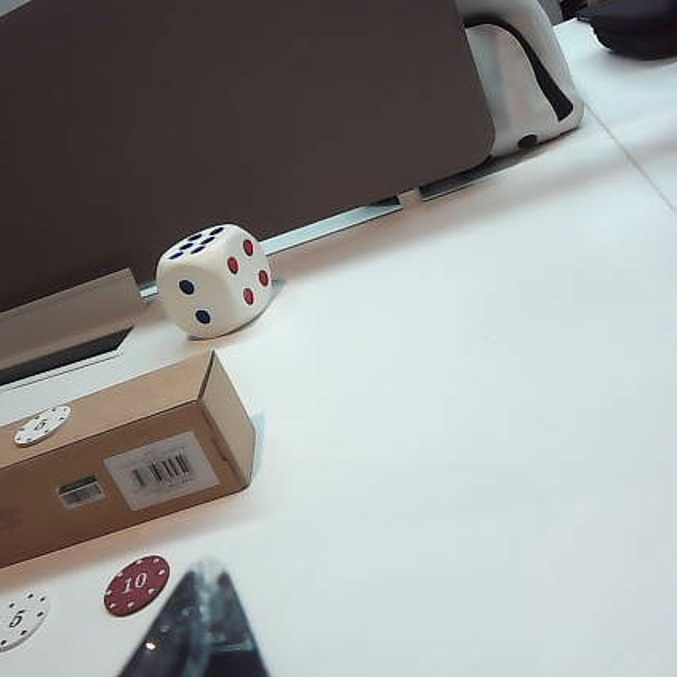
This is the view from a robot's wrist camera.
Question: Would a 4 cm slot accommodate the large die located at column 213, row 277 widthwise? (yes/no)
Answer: No

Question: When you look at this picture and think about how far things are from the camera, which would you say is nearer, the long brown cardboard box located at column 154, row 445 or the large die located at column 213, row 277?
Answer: The long brown cardboard box

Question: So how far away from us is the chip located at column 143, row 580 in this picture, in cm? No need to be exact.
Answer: 40 cm

